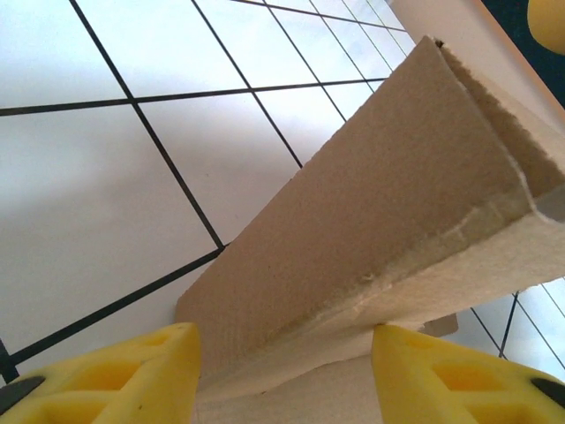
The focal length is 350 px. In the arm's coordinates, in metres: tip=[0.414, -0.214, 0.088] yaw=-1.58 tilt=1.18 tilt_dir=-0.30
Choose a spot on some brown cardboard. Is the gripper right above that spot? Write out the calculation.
Brown cardboard: at (417, 220)
Going straight down, the gripper lands at: (286, 341)
Gap right in the image ≈ -0.007 m, ignoring height (the point only appears right of the landing spot because of the viewpoint)
Gap up in the image ≈ 0.008 m
Image right, in the arm's axes = (cos(yaw), sin(yaw)) = (cos(-1.58), sin(-1.58)) = (-0.009, -1.000)
Image up, in the arm's axes = (-sin(yaw), cos(yaw)) = (1.000, -0.009)
Move = gap right * image right + gap up * image up = -0.007 * (-0.009, -1.000) + 0.008 * (1.000, -0.009) = (0.008, 0.007) m
Goal = tip + move = (0.414, -0.214) + (0.008, 0.007) = (0.422, -0.207) m
Length of the move = sqrt(0.008^2 + 0.007^2) = 0.011 m
Lined up (within 0.02 m)? 0.011 < 0.02, so yes
